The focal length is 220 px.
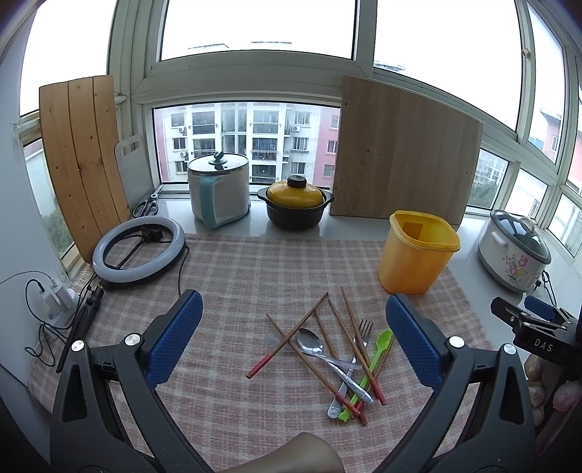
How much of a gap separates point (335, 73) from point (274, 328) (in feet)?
2.053

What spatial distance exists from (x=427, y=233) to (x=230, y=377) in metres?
0.471

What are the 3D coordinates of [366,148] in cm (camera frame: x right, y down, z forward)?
(21.0, -22.7, 57.8)

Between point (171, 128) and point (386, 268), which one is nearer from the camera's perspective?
point (386, 268)

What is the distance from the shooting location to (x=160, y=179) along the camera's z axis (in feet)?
2.330

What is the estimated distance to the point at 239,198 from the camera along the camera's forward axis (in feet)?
1.869

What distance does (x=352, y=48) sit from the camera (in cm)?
46.8

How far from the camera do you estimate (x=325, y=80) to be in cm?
51.0

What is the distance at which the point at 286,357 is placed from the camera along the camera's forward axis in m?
0.299

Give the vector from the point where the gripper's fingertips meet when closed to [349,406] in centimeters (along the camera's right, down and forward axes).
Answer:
(7.5, 19.9, 9.0)

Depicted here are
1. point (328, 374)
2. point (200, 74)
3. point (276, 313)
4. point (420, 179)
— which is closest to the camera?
point (328, 374)

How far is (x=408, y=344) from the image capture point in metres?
0.083

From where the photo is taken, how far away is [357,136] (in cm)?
56.3

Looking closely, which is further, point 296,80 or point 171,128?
point 171,128

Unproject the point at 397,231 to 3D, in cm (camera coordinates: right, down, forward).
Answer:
(18.6, 0.3, 36.4)

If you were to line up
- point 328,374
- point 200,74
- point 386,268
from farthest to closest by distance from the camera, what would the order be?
point 200,74
point 386,268
point 328,374

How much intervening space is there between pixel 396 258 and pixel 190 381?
39.9cm

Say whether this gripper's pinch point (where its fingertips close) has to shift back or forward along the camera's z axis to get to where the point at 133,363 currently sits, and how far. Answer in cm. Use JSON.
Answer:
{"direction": "back", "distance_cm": 7.9}

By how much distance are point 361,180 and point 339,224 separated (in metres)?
0.146

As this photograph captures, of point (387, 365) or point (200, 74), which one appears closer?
point (387, 365)

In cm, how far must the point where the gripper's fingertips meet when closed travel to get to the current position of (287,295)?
28.7

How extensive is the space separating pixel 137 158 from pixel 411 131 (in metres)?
0.853

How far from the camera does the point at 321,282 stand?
1.425 ft

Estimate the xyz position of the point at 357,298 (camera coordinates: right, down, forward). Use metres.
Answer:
(0.125, 0.133, 0.406)

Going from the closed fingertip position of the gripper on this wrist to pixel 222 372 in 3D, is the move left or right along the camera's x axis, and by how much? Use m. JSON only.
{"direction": "left", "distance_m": 0.100}

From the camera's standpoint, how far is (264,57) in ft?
1.560

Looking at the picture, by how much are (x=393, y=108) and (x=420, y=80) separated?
0.226 m
